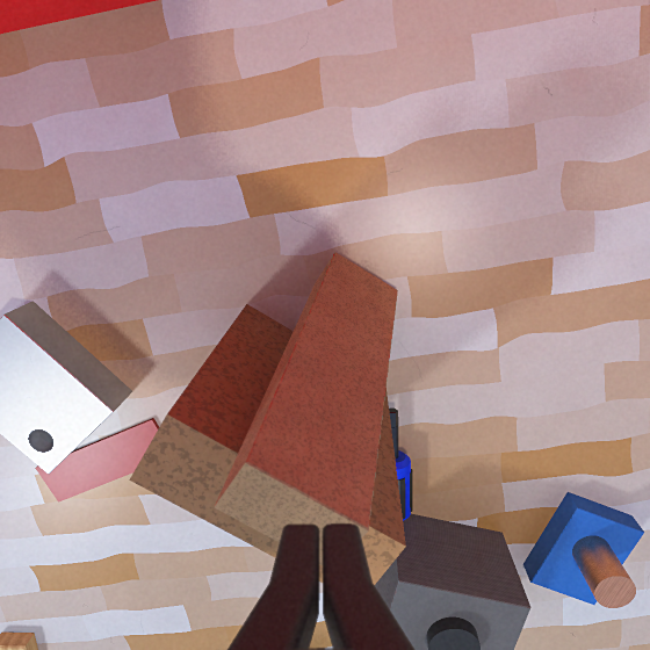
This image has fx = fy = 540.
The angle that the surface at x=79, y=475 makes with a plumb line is 90 deg.
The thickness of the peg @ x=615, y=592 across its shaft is 0.024 metres.
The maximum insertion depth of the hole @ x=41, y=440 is 0.012 metres.
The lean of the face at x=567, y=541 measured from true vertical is 89 deg.
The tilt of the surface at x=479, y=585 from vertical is 0 deg.
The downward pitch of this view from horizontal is 72 deg.
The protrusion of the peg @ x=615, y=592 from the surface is 0.035 metres.
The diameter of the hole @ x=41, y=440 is 0.016 metres.
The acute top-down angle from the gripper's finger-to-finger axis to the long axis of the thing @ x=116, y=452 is 25 deg.
